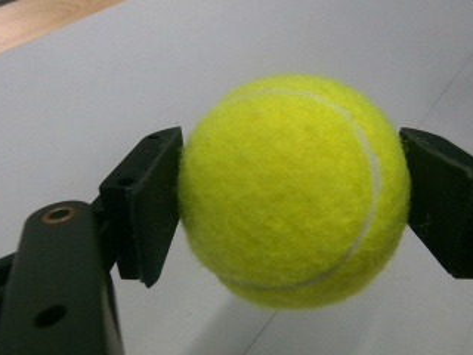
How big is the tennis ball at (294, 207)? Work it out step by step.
True size ≈ 6.6 cm
Opposite edges: (294, 74), (294, 306)
Apparent size = 306 - 74 = 232 px
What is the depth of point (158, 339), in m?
0.16
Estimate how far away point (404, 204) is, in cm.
8.9
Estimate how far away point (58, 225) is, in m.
0.07
